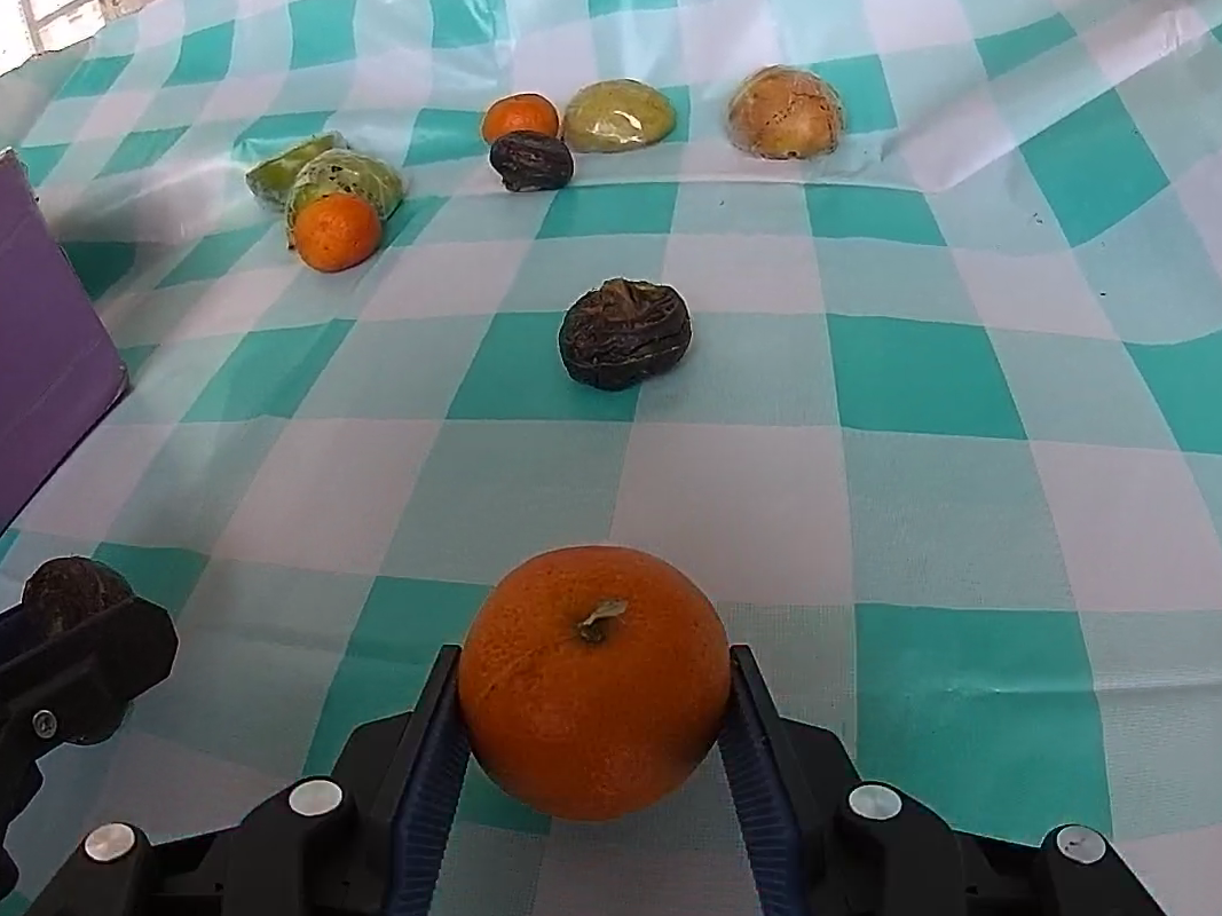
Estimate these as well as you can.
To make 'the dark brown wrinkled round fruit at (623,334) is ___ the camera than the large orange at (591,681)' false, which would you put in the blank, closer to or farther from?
closer to
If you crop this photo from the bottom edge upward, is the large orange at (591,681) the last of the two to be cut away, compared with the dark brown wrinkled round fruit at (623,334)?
no
